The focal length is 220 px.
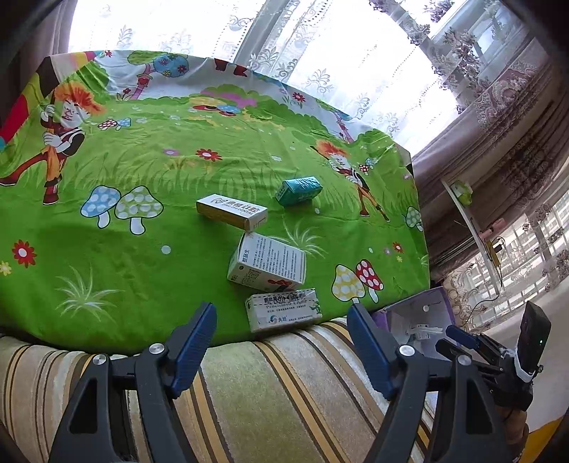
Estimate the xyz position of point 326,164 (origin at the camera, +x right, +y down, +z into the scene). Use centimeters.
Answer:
(10.1, -18.2, 45.7)

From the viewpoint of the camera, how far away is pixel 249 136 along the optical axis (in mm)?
377

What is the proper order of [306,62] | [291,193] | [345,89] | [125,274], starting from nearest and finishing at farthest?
[125,274] → [291,193] → [306,62] → [345,89]

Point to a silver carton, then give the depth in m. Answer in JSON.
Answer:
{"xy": [283, 310], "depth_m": 0.201}

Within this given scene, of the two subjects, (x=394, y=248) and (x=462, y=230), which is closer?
(x=394, y=248)

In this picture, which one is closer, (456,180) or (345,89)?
(345,89)

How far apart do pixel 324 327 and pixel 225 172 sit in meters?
0.241

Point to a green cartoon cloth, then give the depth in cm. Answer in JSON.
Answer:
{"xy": [142, 278], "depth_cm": 17.5}

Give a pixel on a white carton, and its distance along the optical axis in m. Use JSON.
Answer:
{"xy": [269, 264], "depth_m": 0.201}

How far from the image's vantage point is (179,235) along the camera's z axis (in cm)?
21.5

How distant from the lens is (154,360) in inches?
2.52

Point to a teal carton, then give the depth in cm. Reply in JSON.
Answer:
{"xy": [299, 191], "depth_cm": 29.5}

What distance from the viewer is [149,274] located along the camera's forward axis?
0.180m

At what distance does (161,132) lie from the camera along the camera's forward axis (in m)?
0.280

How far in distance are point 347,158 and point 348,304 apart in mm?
423

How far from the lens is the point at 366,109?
0.693m

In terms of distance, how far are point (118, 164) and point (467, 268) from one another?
6.725 feet

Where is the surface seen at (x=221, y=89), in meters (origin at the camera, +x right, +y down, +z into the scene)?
(-0.151, -0.397, 0.437)

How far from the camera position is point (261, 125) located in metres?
0.426

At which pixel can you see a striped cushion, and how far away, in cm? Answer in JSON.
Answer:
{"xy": [277, 399], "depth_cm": 12.3}

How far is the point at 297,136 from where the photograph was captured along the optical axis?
47.1cm

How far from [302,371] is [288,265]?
0.099 m

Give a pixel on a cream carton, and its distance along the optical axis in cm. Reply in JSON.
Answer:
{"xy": [231, 212], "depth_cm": 20.7}
